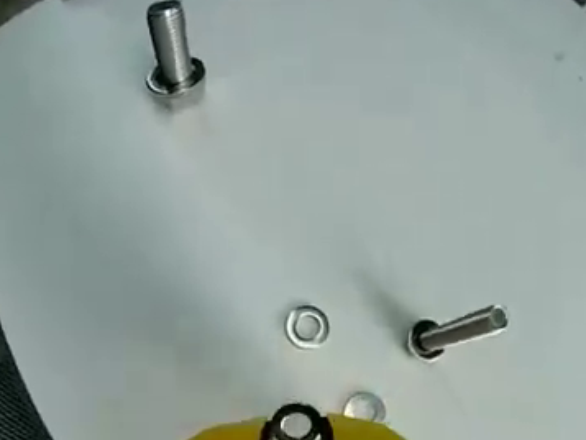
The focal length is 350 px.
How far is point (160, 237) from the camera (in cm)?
16.4
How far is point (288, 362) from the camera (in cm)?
14.8
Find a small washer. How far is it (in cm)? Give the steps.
Position in the image: (307, 329)
Edges: (286, 327), (329, 327)
Size in pixels = 329 - 286 = 43 px
Physical size ≈ 1.9 cm
Depth = focal length × physical size / size in pixels = 350 × 1.9 / 43 = 15.5 cm
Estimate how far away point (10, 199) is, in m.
0.168
